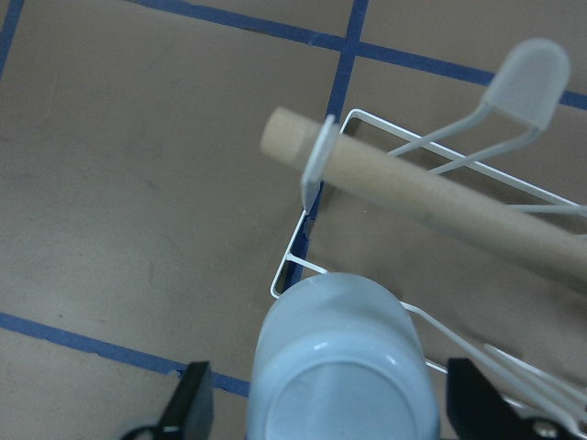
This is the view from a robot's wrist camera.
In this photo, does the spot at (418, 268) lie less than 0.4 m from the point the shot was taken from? Yes.
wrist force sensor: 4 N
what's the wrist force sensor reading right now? 4 N
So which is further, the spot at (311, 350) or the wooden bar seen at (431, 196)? The spot at (311, 350).
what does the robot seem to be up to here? it seems to be handling or reaching for a rounded pale object next to a wire rack.
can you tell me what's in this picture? a close-up of a white wire rack with a pale wooden bar across it, on a greyish-brown surface marked with dark blue lines, with a rounded pale object and blurry dark gripper parts at the bottom edge.
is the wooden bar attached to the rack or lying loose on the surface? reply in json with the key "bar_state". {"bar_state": "attached to the rack"}
